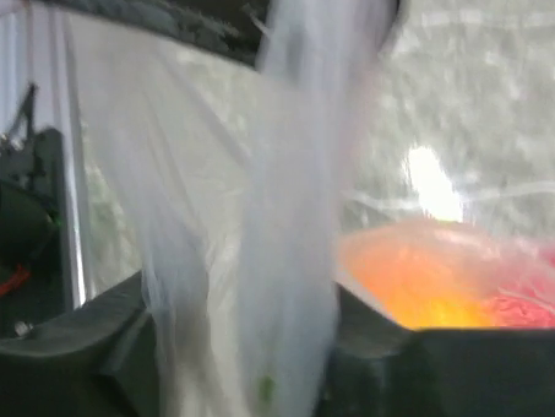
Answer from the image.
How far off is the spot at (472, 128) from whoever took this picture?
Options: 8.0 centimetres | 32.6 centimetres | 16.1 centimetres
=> 32.6 centimetres
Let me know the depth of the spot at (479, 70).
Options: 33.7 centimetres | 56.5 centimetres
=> 33.7 centimetres
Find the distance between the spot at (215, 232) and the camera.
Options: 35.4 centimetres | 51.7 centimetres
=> 35.4 centimetres
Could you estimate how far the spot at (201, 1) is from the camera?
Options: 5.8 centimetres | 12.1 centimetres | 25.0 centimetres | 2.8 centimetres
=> 5.8 centimetres
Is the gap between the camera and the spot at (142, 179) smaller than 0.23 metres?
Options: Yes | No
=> No
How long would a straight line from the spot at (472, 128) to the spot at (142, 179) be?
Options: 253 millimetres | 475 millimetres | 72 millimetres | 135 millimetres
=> 253 millimetres
